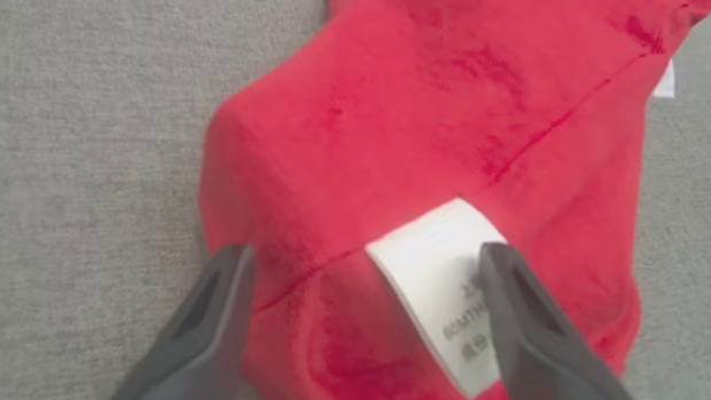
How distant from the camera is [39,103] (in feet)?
0.450

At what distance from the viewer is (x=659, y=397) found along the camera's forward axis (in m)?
0.175

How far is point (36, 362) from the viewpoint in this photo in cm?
11.1

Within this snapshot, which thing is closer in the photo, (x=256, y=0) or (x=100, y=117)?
(x=100, y=117)

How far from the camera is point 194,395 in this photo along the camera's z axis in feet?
0.246

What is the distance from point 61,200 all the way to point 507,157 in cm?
10.1

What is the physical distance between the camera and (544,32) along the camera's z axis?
0.487 ft

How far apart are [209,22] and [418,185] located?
0.300 feet

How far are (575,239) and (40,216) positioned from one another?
12.2cm

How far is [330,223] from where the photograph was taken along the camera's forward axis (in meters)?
0.105

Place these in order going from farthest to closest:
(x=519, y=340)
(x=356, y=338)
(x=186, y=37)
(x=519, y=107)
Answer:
(x=186, y=37) → (x=519, y=107) → (x=356, y=338) → (x=519, y=340)

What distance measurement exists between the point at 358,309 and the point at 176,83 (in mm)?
87

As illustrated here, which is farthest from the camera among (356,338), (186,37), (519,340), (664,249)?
(664,249)

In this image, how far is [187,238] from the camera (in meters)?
0.135

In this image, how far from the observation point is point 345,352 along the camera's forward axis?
109mm

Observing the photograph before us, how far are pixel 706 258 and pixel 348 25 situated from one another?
170 mm

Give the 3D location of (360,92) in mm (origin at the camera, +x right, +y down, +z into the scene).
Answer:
(1, -24, 129)

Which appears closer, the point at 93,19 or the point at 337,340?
the point at 337,340

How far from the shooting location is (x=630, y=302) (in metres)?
0.143

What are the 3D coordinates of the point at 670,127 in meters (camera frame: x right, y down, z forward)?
(0.140, -0.032, 0.247)

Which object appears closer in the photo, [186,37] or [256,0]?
[186,37]

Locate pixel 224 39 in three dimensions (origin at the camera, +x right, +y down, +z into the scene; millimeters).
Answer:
(-38, -47, 170)
